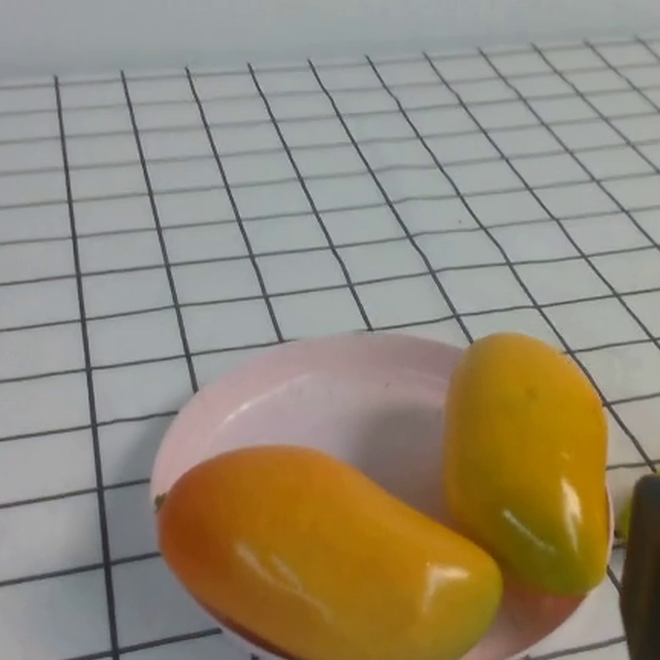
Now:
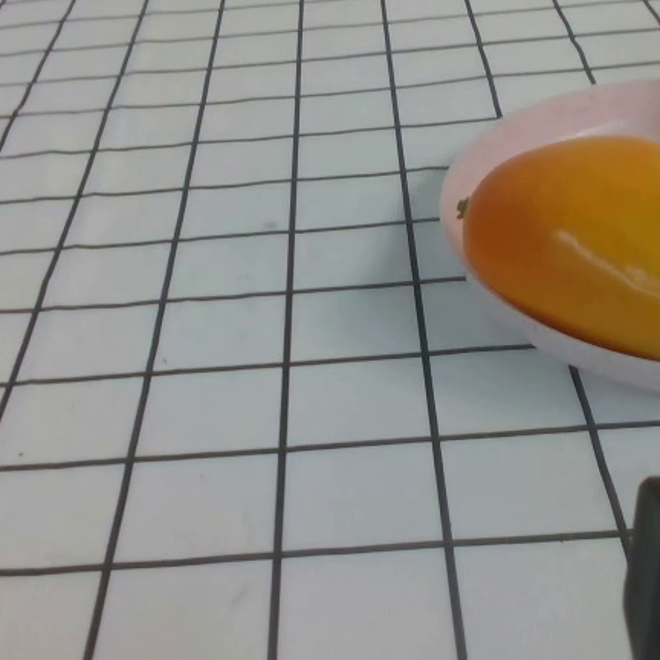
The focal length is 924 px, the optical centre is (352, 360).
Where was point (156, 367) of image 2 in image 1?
out of view
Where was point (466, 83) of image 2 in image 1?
[155, 314]
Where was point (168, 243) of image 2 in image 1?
out of view
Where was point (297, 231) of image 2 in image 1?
out of view
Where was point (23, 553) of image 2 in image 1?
out of view
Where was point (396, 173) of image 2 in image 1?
[88, 428]
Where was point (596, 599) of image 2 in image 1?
out of view
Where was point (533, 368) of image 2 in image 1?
[219, 656]
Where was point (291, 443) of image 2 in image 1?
out of view
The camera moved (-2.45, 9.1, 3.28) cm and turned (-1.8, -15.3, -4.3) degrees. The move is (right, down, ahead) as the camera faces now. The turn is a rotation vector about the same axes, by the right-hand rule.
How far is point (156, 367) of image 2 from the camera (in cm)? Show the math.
Match in image 1: out of view, so can't triangulate
Depth ≈ 31.7 cm
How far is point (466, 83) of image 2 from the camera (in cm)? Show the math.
Match in image 1: (155, 314)
Lens distortion: small
With the camera's turn undone = (155, 314) rotated by (1.8, 15.3, 4.3) degrees = (409, 281)
Shift in y = 281 − 83 = 198 px
Pixels from centre = 281 − 360 = -79 px
Depth = (focal length × move down − pixels from centre × move ahead) ÷ shift = (924 × 9.1 − (-79) × 3.28) ÷ 198 = (8408.4 − (-259.12)) ÷ 198 = 8667.52 ÷ 198 = 43.8 cm
